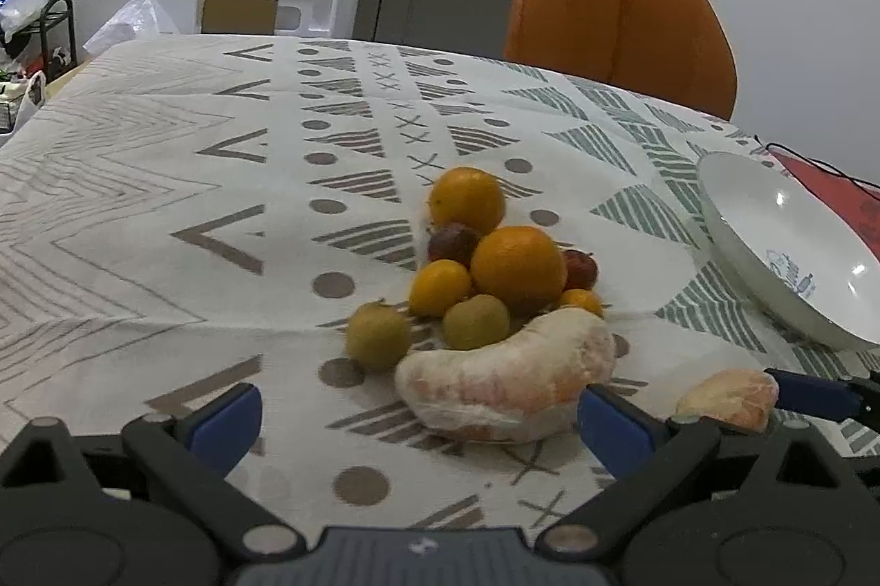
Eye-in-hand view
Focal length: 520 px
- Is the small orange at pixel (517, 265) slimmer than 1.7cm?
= No.
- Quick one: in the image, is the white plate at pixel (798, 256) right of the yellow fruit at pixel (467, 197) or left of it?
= right
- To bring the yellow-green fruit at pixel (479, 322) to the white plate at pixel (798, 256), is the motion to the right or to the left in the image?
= right
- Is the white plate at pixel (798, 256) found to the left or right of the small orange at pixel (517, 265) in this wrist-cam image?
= right
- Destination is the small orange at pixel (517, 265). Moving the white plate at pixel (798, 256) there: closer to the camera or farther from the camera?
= closer
